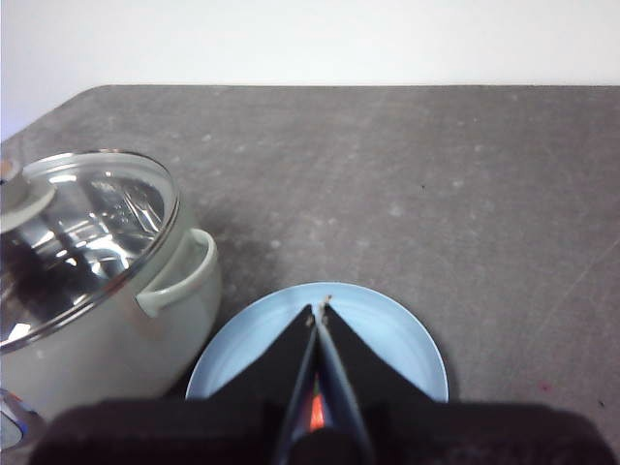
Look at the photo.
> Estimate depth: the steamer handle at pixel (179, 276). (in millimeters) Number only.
329
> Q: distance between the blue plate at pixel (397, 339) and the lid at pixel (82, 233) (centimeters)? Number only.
32.8
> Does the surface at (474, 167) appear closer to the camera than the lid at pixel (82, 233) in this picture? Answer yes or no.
no
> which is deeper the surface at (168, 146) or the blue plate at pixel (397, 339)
surface at (168, 146)
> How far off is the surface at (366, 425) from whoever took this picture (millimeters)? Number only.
70
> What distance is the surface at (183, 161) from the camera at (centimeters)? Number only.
67.3
